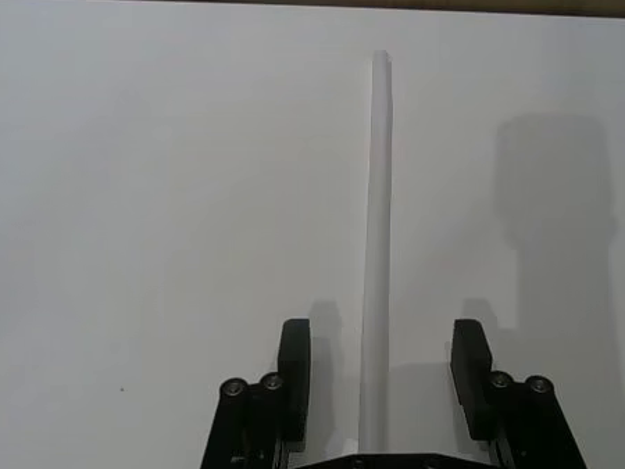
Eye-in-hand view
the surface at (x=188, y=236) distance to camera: 8.5 inches.
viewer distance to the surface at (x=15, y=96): 10.1 inches.
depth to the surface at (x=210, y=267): 8.2 inches.
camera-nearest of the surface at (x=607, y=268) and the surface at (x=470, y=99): The surface at (x=607, y=268).
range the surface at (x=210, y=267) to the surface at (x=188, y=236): 0.7 inches.
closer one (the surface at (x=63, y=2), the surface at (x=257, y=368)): The surface at (x=257, y=368).
